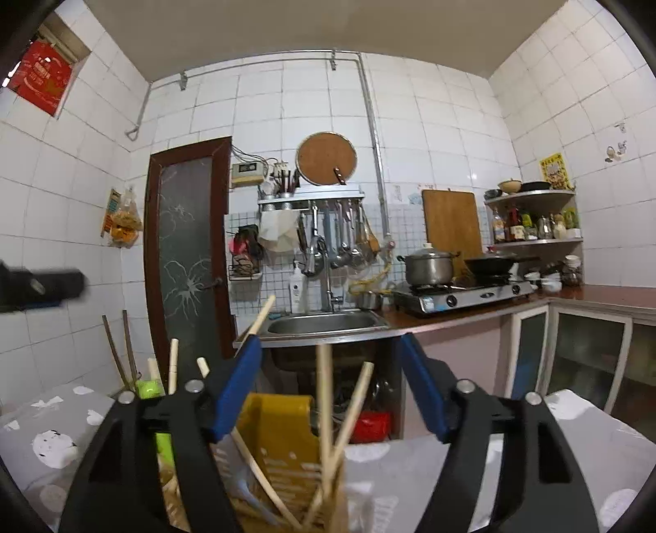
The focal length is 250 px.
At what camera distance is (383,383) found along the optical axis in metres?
1.08

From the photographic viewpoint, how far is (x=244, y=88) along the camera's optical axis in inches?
55.22

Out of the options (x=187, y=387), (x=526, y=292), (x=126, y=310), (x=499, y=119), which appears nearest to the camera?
(x=187, y=387)

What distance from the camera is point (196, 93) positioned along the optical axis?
137.0 cm

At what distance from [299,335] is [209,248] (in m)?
0.89

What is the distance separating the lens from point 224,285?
4.590 ft

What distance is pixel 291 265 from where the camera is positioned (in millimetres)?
1421

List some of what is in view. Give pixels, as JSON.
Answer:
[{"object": "blue spoon", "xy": [245, 490]}]

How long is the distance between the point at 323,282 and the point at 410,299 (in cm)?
51.4

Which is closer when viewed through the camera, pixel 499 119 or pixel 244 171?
pixel 244 171

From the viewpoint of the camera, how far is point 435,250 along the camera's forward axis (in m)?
1.11

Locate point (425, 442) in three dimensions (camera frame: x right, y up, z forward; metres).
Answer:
(0.128, -0.228, 0.257)

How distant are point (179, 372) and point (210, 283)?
0.69m

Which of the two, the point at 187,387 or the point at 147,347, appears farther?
the point at 147,347

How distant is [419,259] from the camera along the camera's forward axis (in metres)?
1.11

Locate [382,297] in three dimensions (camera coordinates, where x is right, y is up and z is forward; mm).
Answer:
(293, -153, 1345)

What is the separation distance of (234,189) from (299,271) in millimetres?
640

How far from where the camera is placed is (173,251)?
4.555 ft
